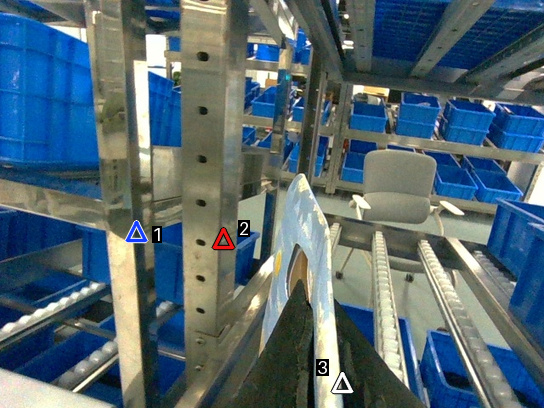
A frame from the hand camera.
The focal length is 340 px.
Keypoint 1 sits 38.9 centimeters from the camera.
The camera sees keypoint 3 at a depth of 6.5 centimeters.
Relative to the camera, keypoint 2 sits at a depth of 40.7 centimeters.
